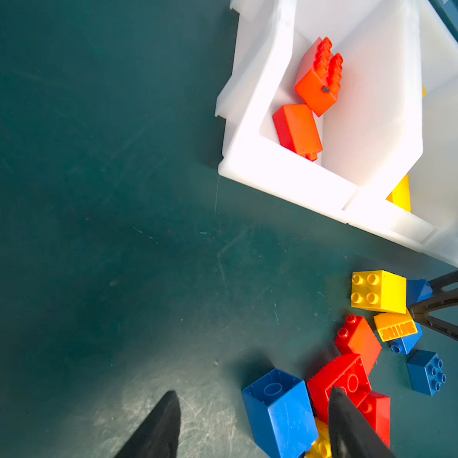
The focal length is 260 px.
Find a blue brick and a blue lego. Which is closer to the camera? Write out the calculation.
Blue brick: pixel (401, 345), depth ≈ 26.0 cm
Blue lego: pixel (276, 398), depth ≈ 15.9 cm
Compare the depths: 15.9 < 26.0
Answer: blue lego
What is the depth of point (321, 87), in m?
0.207
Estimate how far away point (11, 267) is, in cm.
12.0
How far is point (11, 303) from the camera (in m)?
0.119
